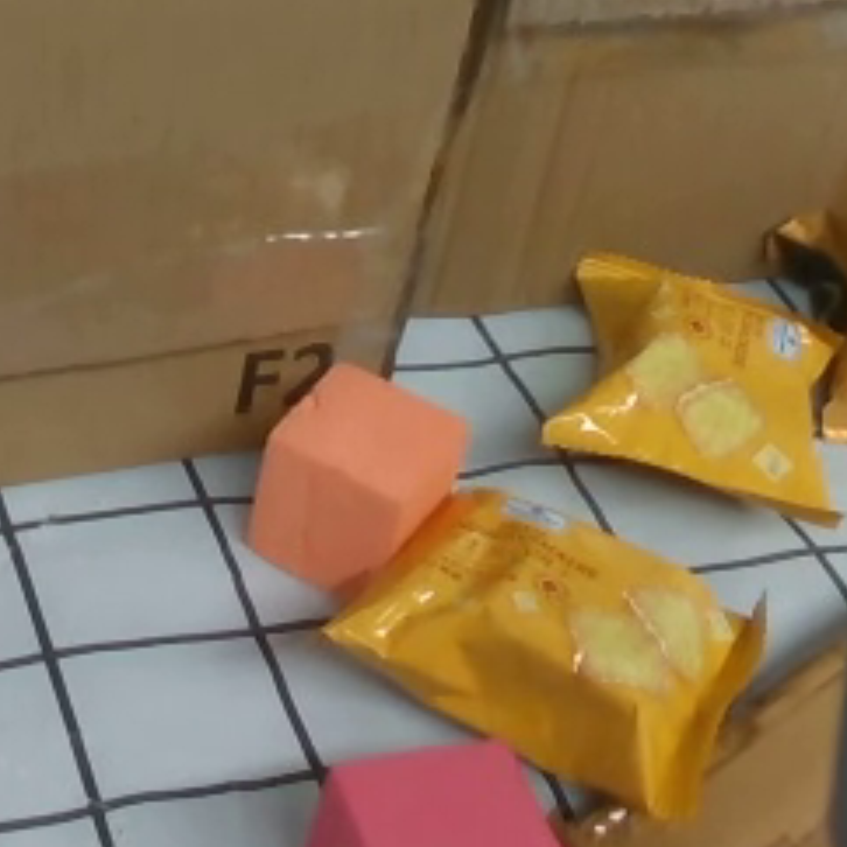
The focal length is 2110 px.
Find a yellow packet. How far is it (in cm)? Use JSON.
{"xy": [523, 621], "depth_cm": 45.6}
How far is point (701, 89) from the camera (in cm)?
56.3
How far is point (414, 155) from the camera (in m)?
0.492
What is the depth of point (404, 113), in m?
0.481
